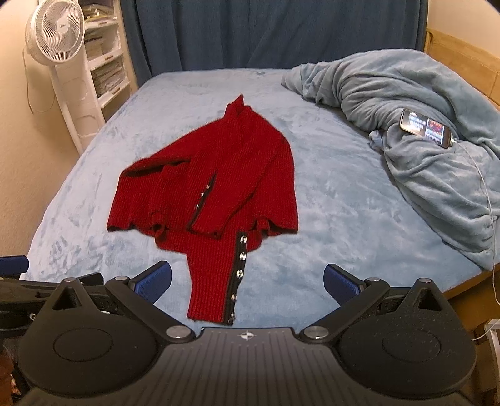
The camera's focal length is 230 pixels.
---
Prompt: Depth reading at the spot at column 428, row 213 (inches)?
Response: approx. 18.4 inches

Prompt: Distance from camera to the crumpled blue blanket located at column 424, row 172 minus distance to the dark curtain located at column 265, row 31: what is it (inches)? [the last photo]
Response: approx. -27.0 inches

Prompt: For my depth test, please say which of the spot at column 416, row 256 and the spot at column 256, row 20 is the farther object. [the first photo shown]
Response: the spot at column 256, row 20

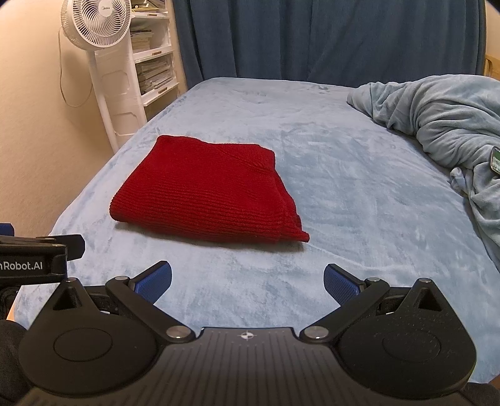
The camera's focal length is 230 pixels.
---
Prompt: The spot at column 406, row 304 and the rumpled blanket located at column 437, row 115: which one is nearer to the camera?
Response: the spot at column 406, row 304

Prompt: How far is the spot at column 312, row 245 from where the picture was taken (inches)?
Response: approx. 15.0 inches

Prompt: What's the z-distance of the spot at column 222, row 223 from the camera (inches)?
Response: approx. 13.8 inches

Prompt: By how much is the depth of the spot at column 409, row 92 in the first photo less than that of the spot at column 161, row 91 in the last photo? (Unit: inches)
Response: 23.1 inches

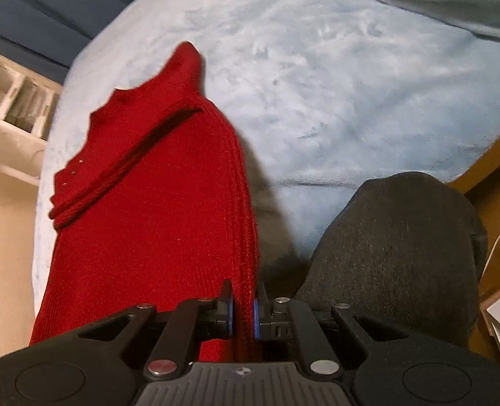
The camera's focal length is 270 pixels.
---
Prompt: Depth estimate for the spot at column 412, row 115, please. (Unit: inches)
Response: approx. 9.6 inches

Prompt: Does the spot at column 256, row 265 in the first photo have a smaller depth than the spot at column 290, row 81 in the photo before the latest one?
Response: yes

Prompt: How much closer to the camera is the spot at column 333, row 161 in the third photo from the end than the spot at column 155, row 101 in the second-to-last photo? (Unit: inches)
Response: 20.1 inches

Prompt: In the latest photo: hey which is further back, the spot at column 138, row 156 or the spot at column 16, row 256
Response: the spot at column 16, row 256

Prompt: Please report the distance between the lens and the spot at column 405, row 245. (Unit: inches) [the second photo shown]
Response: approx. 14.4 inches

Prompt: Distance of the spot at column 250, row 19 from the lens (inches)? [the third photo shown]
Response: approx. 17.2 inches

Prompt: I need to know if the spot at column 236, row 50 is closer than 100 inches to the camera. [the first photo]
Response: yes

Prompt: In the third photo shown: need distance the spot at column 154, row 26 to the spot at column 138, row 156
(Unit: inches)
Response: approx. 23.4 inches

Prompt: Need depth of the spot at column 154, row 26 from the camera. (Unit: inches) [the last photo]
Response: approx. 27.5 inches

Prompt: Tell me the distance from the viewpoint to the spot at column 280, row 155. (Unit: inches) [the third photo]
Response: approx. 12.0 inches

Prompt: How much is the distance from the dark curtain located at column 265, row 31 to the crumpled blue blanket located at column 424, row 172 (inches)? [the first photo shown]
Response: approx. 50.2 inches

